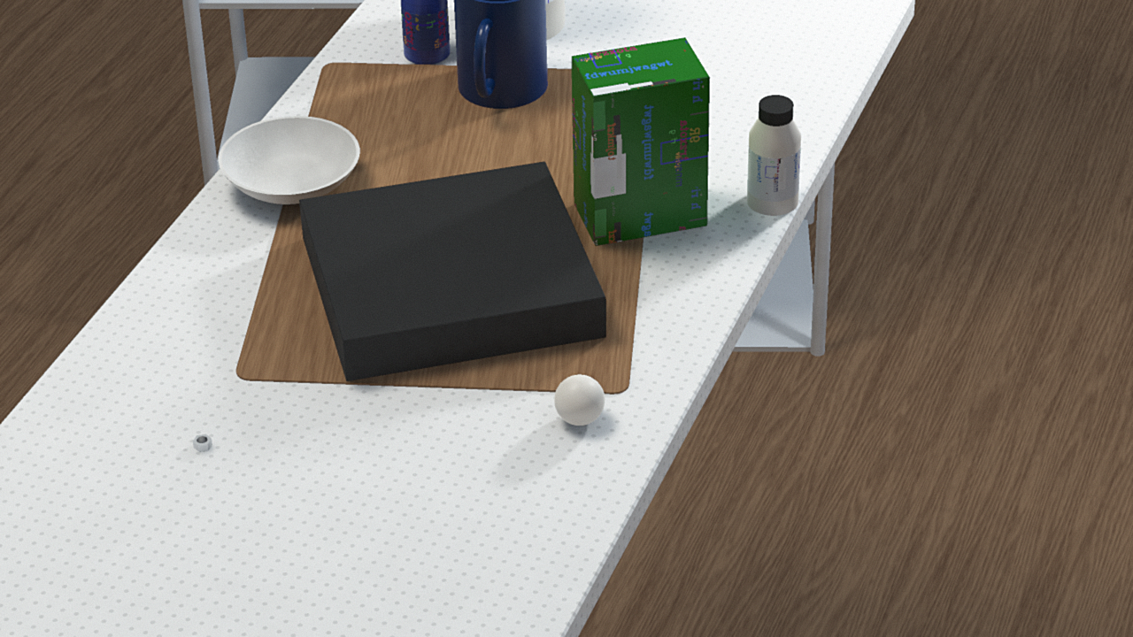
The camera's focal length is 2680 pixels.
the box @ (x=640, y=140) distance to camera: 2.2 m
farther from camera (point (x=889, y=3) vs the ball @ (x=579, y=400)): point (x=889, y=3)
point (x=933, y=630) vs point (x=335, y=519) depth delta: 1.2 m
